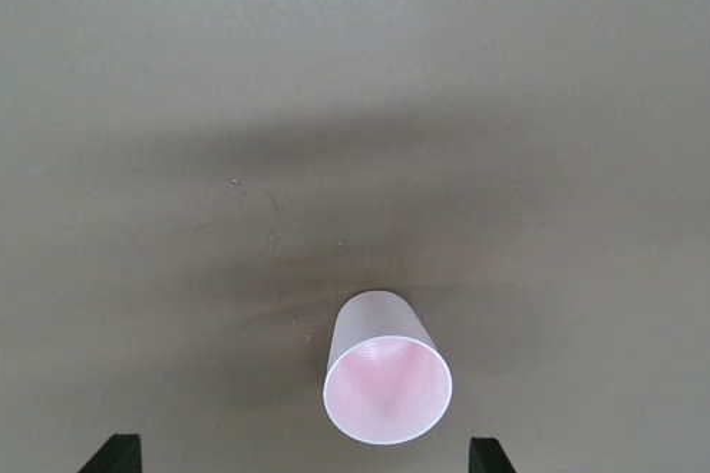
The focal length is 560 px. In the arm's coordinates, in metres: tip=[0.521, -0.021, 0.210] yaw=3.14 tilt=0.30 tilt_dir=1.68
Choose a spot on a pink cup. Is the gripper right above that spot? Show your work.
Pink cup: pixel (375, 409)
Spot straight below the gripper: (313, 208)
Offset right in the picture ≈ 0.035 m
Offset up in the picture ≈ -0.119 m
Picture right, in the arm's axes = (cos(yaw), sin(yaw)) = (cos(3.14), sin(3.14)) = (-1.000, 0.002)
Picture up, in the arm's axes = (-sin(yaw), cos(yaw)) = (-0.002, -1.000)
Move = offset right · picture right + offset up · picture up = 0.035 · (-1.000, 0.002) + (-0.119) · (-0.002, -1.000) = (-0.035, 0.119) m
Target = tip + move = (0.521, -0.021) + (-0.035, 0.119) = (0.486, 0.098) m
Length of the move = √((-0.035)² + 0.119²) = 0.124 m
Lined up (within 0.02 m)? 0.124 ≥ 0.02, so no
